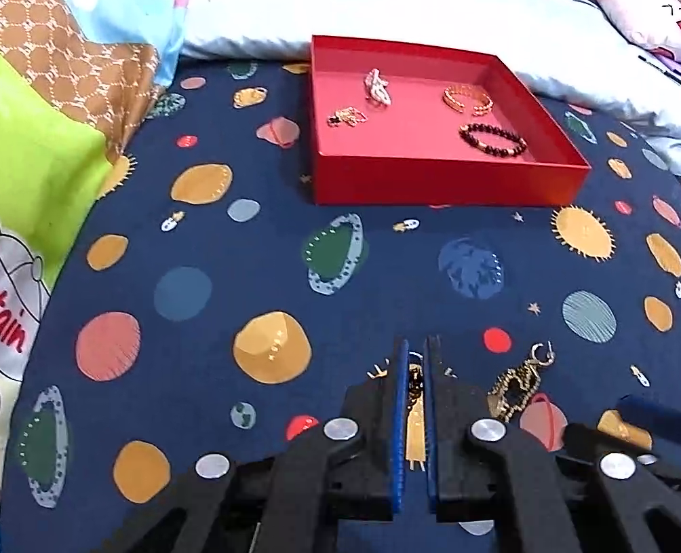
The estimated depth of point [127, 402] from the camera is 0.213 metres.
Measured point to point, point [342, 1] and the red tray @ [449, 179] are 0.421 metres apart.
The range offset of the red tray @ [449, 179] beyond point [412, 463] is 0.100 metres.
Point [127, 402] lies at a distance from point [412, 463] of about 0.163 metres.
The camera sees point [183, 370] at a depth of 0.230 metres.
Subtracting the depth of point [284, 26] from that of point [342, 1] gives 0.085 metres.
Taking depth into account, point [430, 113] and point [183, 370] are 0.355 metres apart.
Point [509, 150] and point [284, 26] sit about 0.317 metres from each other.
